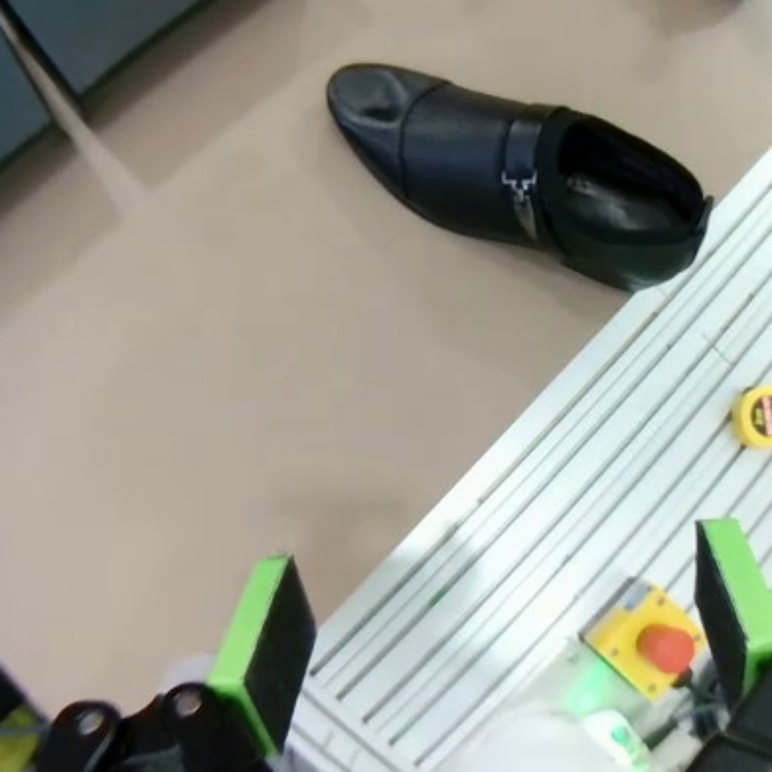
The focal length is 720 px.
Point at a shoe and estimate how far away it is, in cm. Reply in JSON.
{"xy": [551, 180], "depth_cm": 42.6}
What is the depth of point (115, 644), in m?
0.404
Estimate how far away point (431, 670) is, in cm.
57.6
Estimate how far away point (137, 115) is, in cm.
46.5
